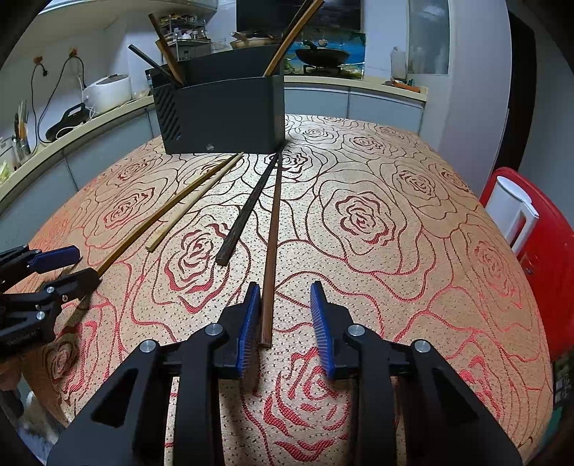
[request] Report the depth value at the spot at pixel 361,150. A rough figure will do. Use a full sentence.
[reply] Seen from the camera, the spot at pixel 361,150 lies at a depth of 0.32 m.
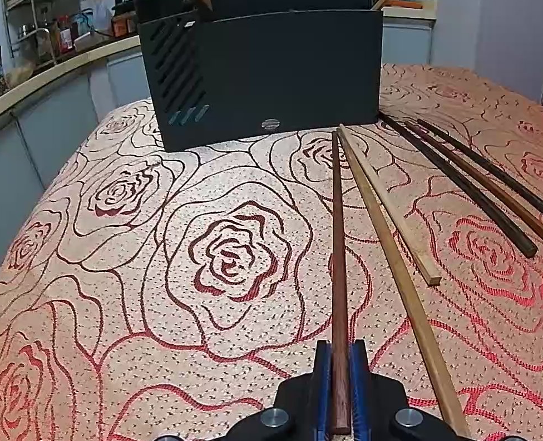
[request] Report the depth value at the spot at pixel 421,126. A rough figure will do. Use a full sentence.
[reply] Seen from the camera, the spot at pixel 421,126 lies at a depth of 0.30 m.
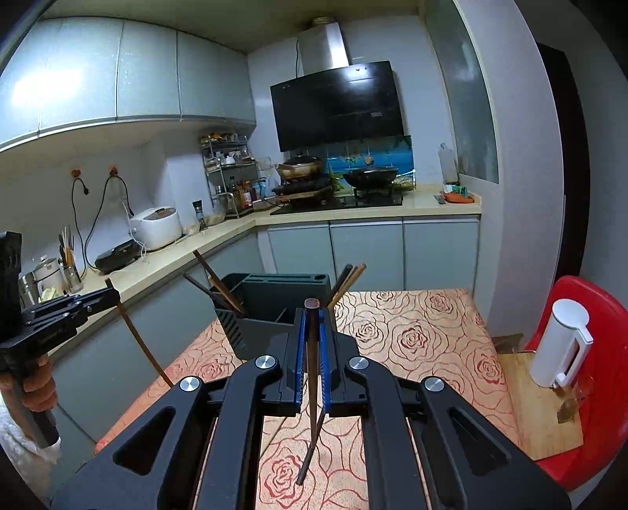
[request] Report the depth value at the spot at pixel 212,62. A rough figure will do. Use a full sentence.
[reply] Seen from the camera, the spot at pixel 212,62 lies at a depth of 1.12 m.
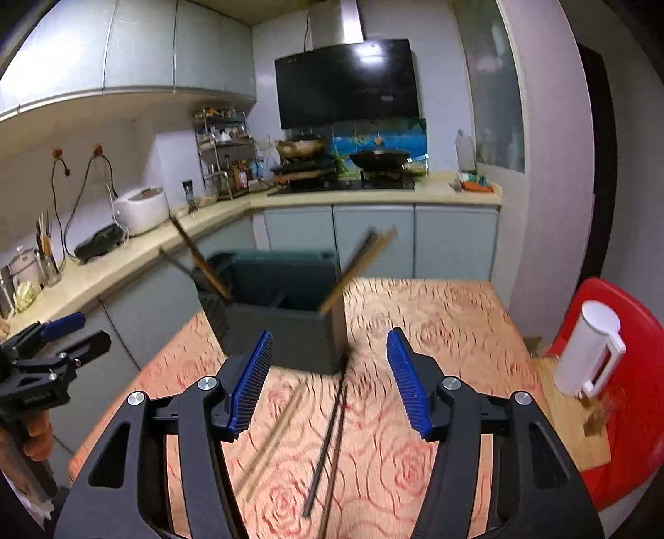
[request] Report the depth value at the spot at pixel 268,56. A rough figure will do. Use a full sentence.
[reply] Seen from the camera, the spot at pixel 268,56 lies at a depth of 1.28 m.
